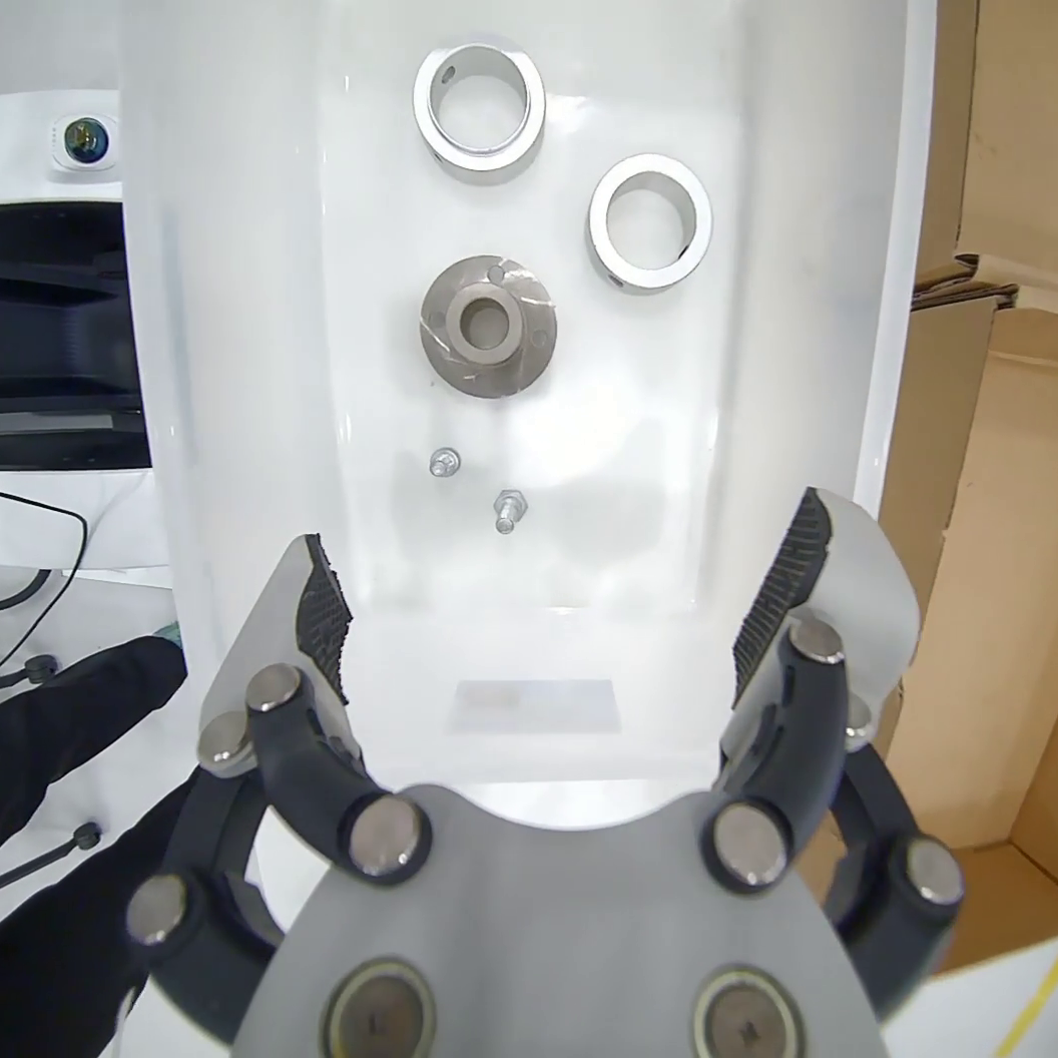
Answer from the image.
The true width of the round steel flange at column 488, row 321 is 0.055 metres.
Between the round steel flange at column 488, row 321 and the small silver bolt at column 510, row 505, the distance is 0.079 metres.
